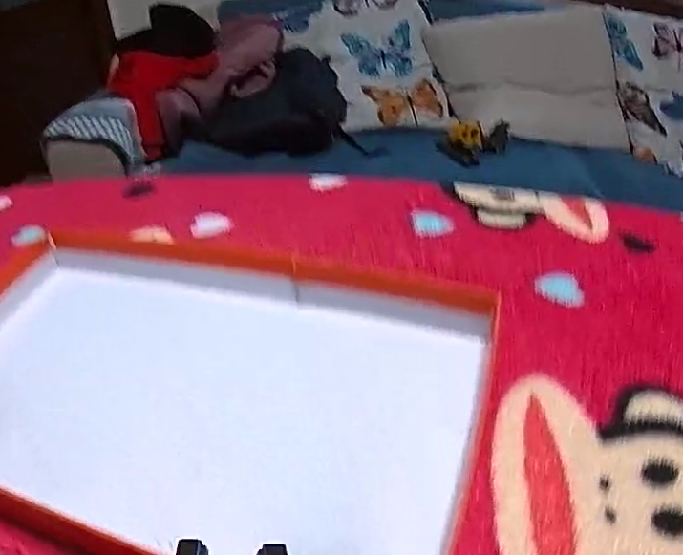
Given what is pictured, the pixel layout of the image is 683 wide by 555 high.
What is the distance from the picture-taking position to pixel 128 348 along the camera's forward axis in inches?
12.27

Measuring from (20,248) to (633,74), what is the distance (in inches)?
67.63

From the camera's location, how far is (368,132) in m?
1.586

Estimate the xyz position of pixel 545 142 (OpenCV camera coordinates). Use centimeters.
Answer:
(58.1, -39.4, 156.5)

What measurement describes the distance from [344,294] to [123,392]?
0.133 meters

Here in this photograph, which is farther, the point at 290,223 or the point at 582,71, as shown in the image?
the point at 582,71

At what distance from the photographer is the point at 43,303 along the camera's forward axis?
1.159 feet

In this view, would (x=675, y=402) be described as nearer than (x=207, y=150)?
Yes

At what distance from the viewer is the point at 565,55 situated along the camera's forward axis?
159.5 cm

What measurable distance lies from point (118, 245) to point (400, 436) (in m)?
0.222

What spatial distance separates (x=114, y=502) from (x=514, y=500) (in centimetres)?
17.5

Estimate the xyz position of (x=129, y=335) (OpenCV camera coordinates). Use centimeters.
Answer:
(-12.1, 3.2, 32.1)

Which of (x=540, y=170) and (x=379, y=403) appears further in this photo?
(x=540, y=170)

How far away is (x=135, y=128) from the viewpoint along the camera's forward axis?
1.352 meters

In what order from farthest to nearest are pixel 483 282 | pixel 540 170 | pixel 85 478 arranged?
pixel 540 170 > pixel 483 282 > pixel 85 478

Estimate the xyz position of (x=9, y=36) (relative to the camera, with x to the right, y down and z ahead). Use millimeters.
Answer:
(-1348, -1131, 2116)

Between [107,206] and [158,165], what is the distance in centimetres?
97.6

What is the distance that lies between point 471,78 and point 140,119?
0.939m

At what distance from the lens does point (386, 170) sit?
1.361 m

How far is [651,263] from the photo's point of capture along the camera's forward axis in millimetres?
388

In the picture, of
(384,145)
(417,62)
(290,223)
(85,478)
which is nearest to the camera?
(85,478)

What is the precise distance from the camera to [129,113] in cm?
134.2

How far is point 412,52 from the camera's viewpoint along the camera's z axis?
5.413 ft
